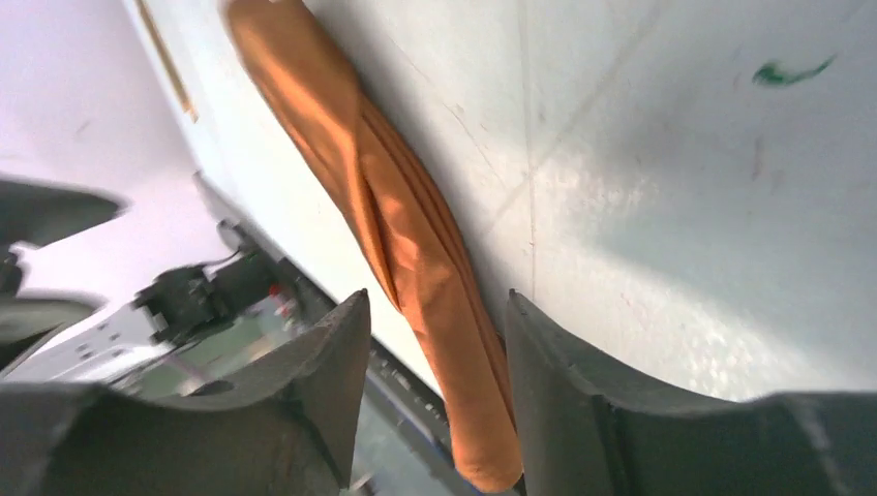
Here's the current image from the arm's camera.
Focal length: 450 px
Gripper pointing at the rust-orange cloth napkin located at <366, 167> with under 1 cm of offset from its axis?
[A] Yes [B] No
B

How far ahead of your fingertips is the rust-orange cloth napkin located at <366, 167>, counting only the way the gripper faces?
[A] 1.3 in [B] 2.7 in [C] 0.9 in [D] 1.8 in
B

